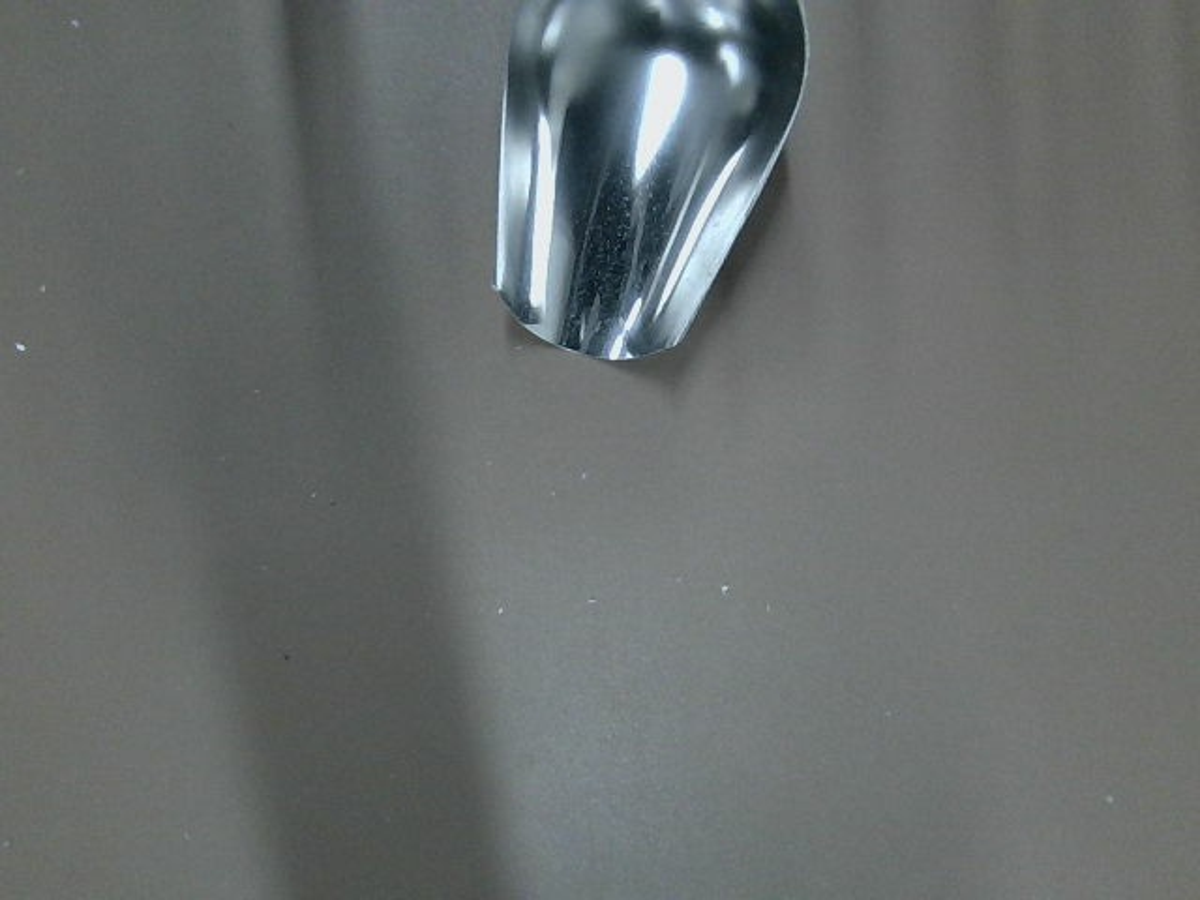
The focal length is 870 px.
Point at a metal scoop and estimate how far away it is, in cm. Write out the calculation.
Position in the image: (647, 107)
Edge pixels: (501, 173), (764, 181)
Size in the image = sqrt((764 - 501)^2 + (181 - 173)^2) = 263 px
Real size ≈ 8.8 cm
Depth = focal length * real size / size in the image = 870 * 8.8 / 263 = 29.1 cm
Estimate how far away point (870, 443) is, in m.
0.328
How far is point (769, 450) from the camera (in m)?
0.328
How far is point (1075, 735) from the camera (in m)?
0.339
